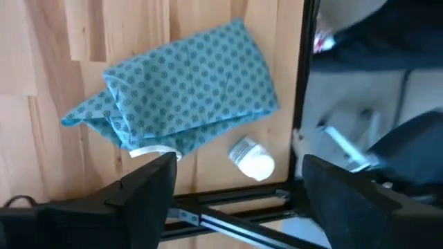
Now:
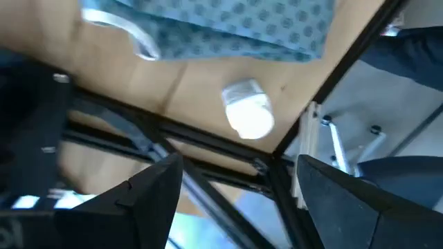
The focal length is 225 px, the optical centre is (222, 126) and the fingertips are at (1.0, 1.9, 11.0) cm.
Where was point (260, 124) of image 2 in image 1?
[265, 166]
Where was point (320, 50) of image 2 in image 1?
[276, 104]
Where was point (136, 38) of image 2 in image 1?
[164, 152]
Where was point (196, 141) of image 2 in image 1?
[229, 199]
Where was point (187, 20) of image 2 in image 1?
[189, 127]
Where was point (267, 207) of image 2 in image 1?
[307, 225]
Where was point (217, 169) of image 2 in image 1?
[255, 212]
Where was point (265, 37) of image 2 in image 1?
[240, 113]
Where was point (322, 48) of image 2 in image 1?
[277, 102]
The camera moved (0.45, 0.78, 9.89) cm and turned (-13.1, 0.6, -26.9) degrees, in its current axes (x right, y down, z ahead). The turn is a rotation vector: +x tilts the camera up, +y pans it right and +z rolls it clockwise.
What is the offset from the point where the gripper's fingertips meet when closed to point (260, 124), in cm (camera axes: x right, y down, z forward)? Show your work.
Match in image 1: (265, 166)
Lens distortion: small
With the camera's turn undone = (265, 166) rotated by (13.1, -0.6, 26.9) degrees = (251, 130)
Disparity in x = 251 − 260 = -9 px, too small to triangulate
Depth ≈ 23.9 cm
Right of the camera = (x − centre x) × depth ÷ focal length = (260 − 222) × 23.9 ÷ 225 = 4.0 cm
Down from the camera = (y − centre y) × depth ÷ focal length = (124 − 126) × 23.9 ÷ 225 = -0.2 cm
Offset = (right, down, depth) − fingertips = (4.0, -0.2, 23.9) − (1.0, 1.9, 11.0) = (3.0, -2.1, 12.9) cm
Between the fingers? no
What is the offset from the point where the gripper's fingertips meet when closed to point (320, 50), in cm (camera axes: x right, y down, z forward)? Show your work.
Match in image 1: (276, 104)
Lens distortion: small
With the camera's turn undone = (276, 104) rotated by (13.1, -0.6, 26.9) degrees = (292, 80)
Disparity in y = 80 − 50 = 30 px
Pixels from centre = 80 − 126 = -46 px
Depth = (focal length × move down − pixels from centre × move ahead) ÷ disparity = (225 × 0.78 − (-46) × 9.89) ÷ 30 = (175.5 − (-454.94)) ÷ 30 = 630.44 ÷ 30 = 21.0 cm
Right of the camera = (x − centre x) × depth ÷ focal length = (320 − 222) × 21.0 ÷ 225 = 9.1 cm
Down from the camera = (y − centre y) × depth ÷ focal length = (50 − 126) × 21.0 ÷ 225 = -7.1 cm
Offset = (right, down, depth) − fingertips = (9.1, -7.1, 21.0) − (1.0, 1.9, 11.0) = (8.1, -9.0, 10.0) cm
Between the fingers? no
